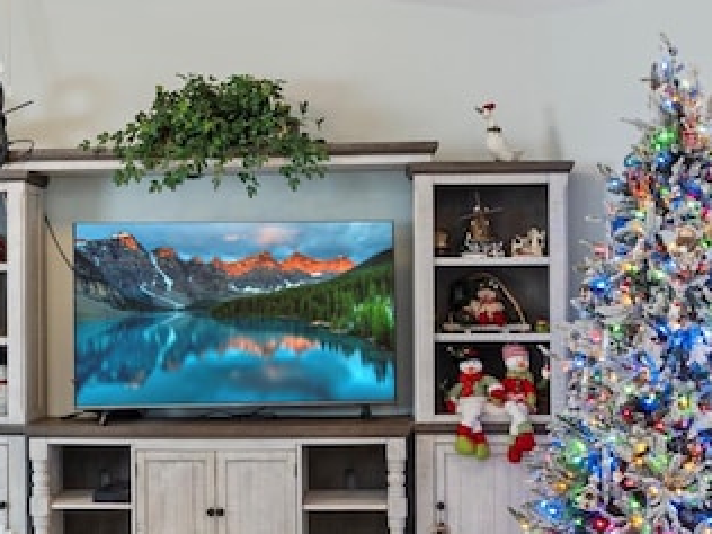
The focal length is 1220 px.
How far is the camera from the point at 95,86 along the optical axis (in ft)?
18.6

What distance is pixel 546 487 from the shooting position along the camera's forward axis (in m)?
4.59

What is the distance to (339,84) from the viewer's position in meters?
5.64

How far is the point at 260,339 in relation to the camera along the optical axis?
17.5ft

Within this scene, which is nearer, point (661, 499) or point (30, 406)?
point (661, 499)

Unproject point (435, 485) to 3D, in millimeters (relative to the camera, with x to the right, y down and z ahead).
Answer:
(330, 912, 5183)

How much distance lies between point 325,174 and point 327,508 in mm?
1523

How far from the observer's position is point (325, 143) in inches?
212

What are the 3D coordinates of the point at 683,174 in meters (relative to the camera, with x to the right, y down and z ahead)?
(1.15, -0.33, 4.42)

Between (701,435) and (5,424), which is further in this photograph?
(5,424)

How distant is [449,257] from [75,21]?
208 cm

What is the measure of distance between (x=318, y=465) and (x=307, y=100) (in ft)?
5.47

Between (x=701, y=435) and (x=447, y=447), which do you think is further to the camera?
(x=447, y=447)

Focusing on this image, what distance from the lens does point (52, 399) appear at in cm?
567

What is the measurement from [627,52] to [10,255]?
2.83m

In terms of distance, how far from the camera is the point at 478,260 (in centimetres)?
527

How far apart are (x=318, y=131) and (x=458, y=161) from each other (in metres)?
0.66

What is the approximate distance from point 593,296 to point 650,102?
0.74 metres

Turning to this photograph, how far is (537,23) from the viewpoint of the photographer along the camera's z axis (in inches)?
222

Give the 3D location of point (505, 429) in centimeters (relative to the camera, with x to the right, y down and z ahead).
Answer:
(62, 67, 518)

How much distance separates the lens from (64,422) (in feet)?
17.5
